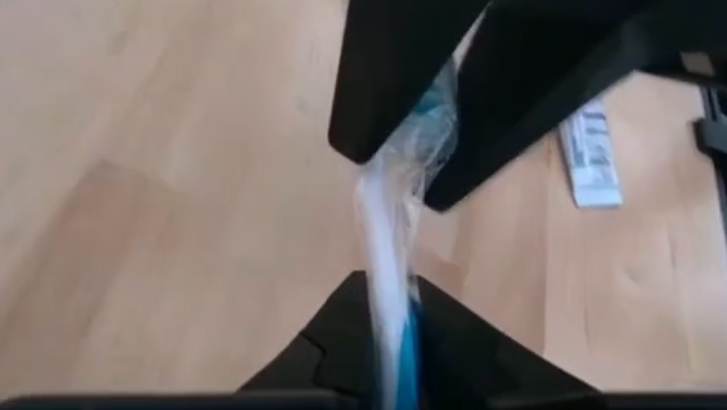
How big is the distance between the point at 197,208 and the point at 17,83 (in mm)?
65

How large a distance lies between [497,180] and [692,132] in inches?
8.00

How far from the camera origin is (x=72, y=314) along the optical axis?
131 millimetres

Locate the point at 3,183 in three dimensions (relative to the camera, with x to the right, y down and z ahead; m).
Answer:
(-0.101, -0.006, 0.134)

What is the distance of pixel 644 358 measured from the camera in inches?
9.38

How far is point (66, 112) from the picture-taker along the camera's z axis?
150 millimetres

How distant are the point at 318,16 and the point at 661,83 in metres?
0.266

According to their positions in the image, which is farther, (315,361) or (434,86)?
(434,86)

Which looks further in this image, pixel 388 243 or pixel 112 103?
pixel 112 103

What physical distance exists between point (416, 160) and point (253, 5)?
0.436 feet

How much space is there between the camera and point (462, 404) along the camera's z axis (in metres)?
0.064

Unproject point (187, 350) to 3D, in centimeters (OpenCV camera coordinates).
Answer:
(-5.1, 4.3, 14.2)

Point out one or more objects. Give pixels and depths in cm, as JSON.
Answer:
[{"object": "shaft", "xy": [388, 263], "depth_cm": 8.8}, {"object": "toothbrush", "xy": [385, 224], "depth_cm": 9.2}]

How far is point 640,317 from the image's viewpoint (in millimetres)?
249

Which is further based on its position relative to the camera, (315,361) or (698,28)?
(698,28)

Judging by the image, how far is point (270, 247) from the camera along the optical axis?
0.167m

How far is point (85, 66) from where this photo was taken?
0.158 m

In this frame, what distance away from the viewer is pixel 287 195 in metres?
0.177
